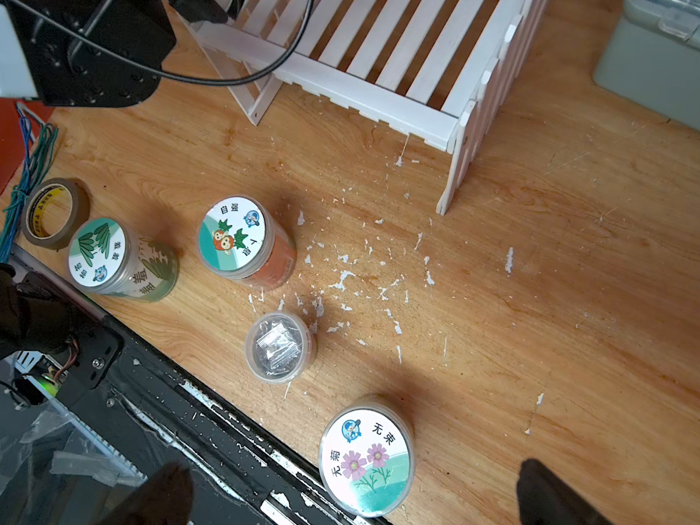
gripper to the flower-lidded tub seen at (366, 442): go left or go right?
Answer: right
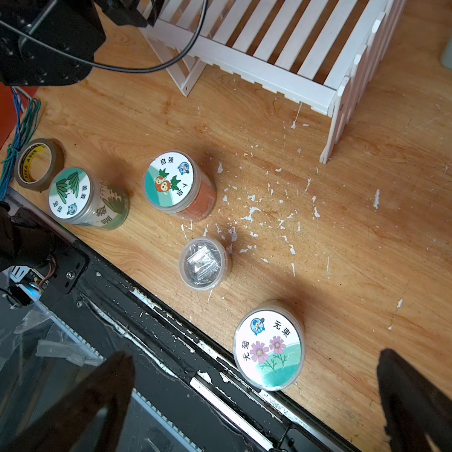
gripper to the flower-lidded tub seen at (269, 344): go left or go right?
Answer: right
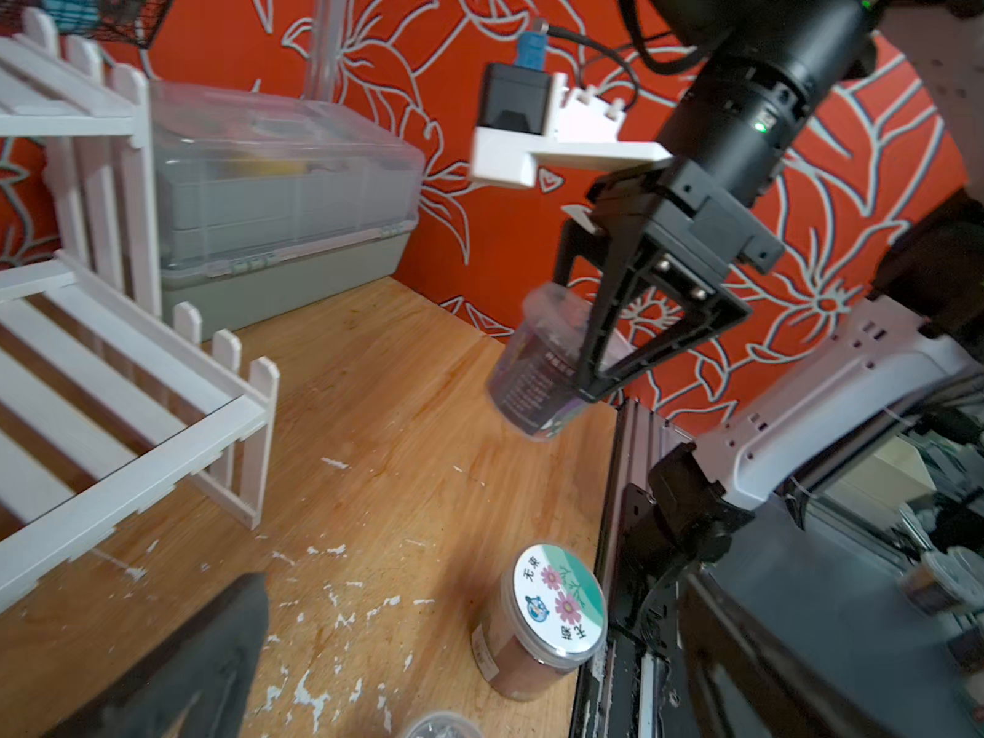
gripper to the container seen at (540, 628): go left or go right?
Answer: right
